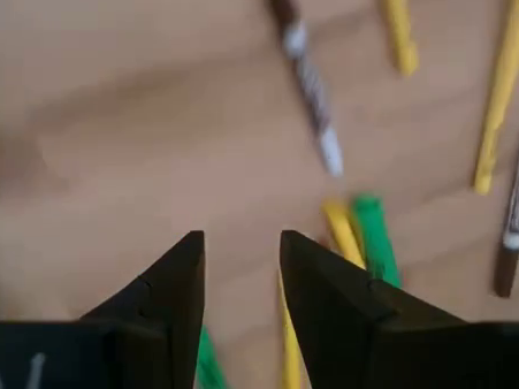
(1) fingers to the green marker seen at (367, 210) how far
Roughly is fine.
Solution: 160 mm
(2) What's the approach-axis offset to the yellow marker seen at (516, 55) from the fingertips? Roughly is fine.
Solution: 148 mm
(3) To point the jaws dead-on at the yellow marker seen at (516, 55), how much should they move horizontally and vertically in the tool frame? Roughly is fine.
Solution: right 180 mm / up 53 mm
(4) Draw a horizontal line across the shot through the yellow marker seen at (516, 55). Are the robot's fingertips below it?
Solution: yes
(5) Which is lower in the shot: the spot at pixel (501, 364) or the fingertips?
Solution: the spot at pixel (501, 364)
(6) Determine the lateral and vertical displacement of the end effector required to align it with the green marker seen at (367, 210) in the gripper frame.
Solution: right 91 mm / down 42 mm
